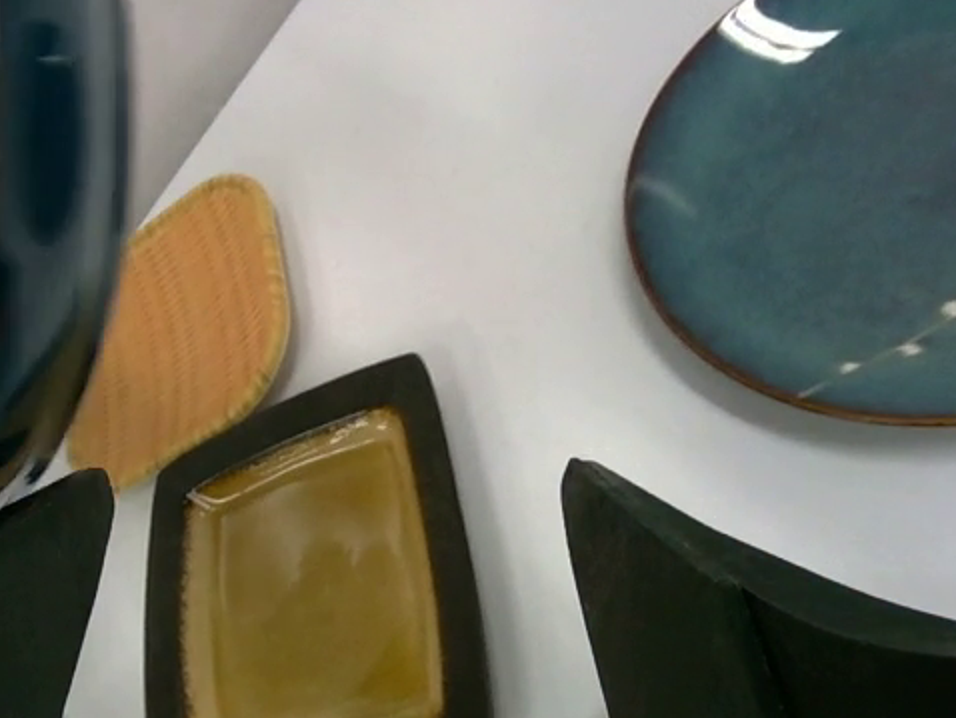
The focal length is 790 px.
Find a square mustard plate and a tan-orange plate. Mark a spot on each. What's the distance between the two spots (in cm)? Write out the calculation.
Square mustard plate: pixel (311, 637), depth ≈ 38.2 cm
Tan-orange plate: pixel (191, 323), depth ≈ 52.5 cm
Offset in the image plane ≈ 18.5 cm
Depth offset = 52.5 − 38.2 = 14.3 cm
Total distance = √(offset in the image plane² + depth offset²) = √(18.5² + 14.3²) = 23.4 cm
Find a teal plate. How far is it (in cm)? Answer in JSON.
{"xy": [841, 217], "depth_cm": 30.3}
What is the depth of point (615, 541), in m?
0.121
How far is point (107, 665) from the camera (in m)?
0.473
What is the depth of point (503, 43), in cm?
45.9
